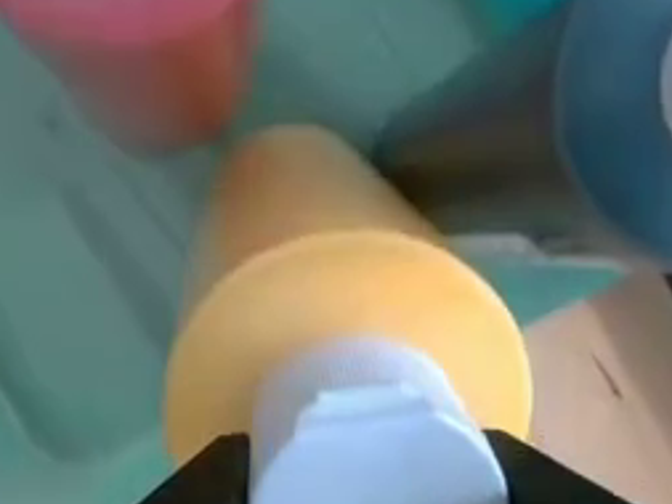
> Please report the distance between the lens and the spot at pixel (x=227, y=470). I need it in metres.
Its depth is about 0.090 metres.
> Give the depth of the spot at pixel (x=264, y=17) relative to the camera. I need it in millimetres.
Maybe 235 millimetres.
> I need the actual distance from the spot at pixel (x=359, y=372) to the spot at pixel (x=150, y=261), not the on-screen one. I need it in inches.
About 5.9 inches.
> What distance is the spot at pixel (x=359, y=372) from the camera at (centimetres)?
9.2 centimetres from the camera.
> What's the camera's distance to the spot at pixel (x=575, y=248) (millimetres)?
Looks like 133 millimetres.
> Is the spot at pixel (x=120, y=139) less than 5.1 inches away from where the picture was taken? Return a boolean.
False
